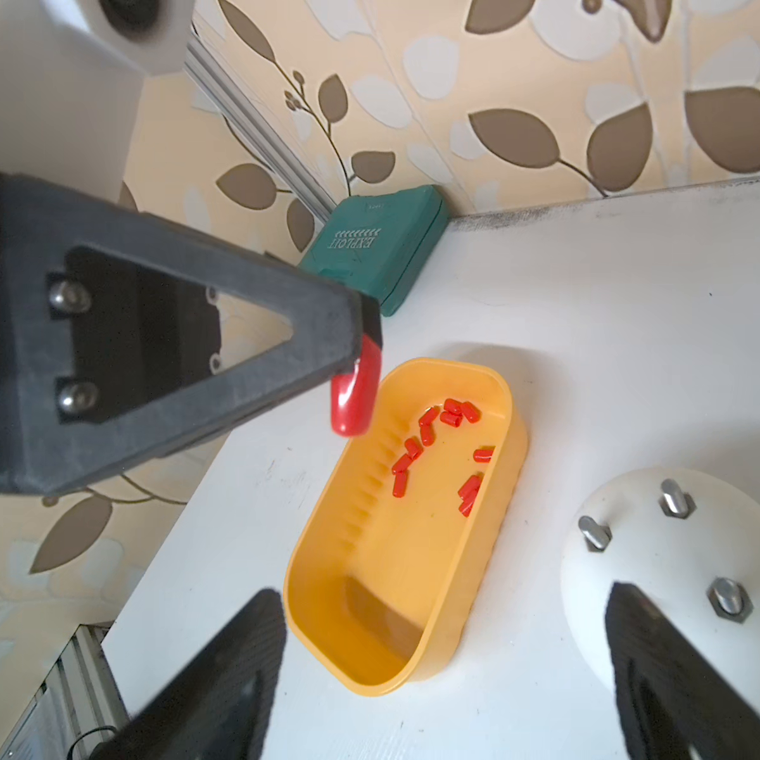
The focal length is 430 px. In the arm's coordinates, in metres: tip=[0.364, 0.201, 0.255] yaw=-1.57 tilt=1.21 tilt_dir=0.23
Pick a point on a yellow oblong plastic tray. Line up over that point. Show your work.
Yellow oblong plastic tray: pixel (388, 560)
Spot straight below the gripper: (649, 697)
Error right in the picture ≈ -0.204 m
Error up in the picture ≈ 0.105 m
Picture right, in the arm's axes = (cos(yaw), sin(yaw)) = (cos(-1.57), sin(-1.57)) = (0.001, -1.000)
Picture up, in the arm's axes = (-sin(yaw), cos(yaw)) = (1.000, 0.001)
Move = error right · picture right + error up · picture up = -0.204 · (0.001, -1.000) + 0.105 · (1.000, 0.001) = (0.105, 0.204) m
Goal = tip + move = (0.364, 0.201) + (0.105, 0.204) = (0.469, 0.405) m
Length of the move = √(0.105² + 0.204²) = 0.229 m
Lined up to begin with (within 0.02 m)? 0.229 ≥ 0.02, so no
